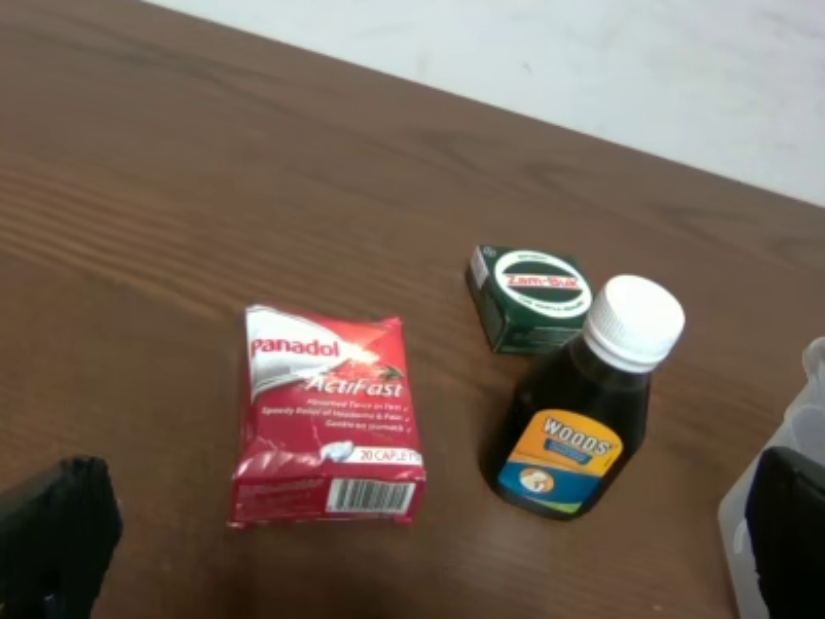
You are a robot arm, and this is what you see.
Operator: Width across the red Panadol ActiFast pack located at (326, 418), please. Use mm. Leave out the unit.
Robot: 65
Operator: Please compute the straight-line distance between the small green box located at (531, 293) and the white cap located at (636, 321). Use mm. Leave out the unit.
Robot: 137
